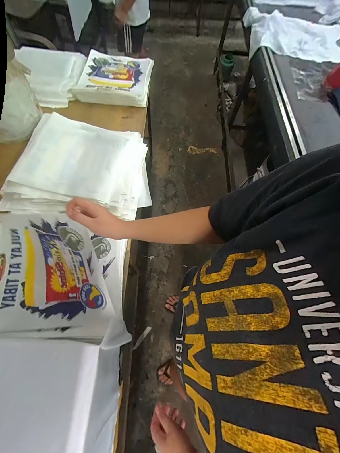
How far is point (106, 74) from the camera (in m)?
0.914
